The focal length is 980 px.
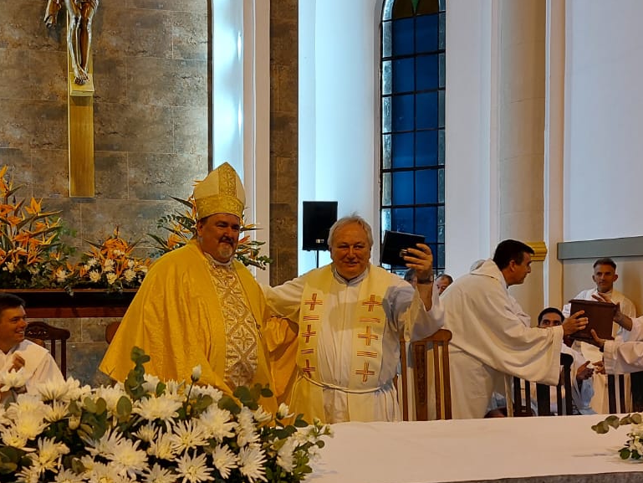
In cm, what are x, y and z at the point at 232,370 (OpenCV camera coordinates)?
(-37, 53, 402)

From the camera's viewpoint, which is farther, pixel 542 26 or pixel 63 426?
pixel 542 26

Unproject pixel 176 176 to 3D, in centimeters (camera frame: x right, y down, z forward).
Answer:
(-180, -80, 1207)

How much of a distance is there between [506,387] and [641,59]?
3912mm

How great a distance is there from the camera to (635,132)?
908cm

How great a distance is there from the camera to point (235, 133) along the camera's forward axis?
12173 millimetres

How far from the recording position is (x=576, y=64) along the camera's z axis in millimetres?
10031

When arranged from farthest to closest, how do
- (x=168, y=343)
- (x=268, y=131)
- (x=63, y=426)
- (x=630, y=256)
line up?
(x=268, y=131) → (x=630, y=256) → (x=168, y=343) → (x=63, y=426)

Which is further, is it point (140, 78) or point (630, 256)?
point (140, 78)

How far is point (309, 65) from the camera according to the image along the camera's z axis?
12683 mm

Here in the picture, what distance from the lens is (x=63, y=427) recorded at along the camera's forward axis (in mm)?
1887

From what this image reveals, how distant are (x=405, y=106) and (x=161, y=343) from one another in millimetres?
8817

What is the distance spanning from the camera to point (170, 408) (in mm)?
1939

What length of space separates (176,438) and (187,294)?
2076 millimetres

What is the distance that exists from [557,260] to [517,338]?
4.09 metres

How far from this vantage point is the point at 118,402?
6.38ft

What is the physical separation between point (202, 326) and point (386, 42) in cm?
895

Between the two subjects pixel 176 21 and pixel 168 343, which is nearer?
pixel 168 343

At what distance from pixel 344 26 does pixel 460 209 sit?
2818 mm

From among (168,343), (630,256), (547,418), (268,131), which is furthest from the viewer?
(268,131)

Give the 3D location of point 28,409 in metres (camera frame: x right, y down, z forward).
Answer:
(-0.57, 0.33, 1.86)

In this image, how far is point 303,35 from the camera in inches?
499

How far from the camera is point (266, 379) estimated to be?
4212 millimetres
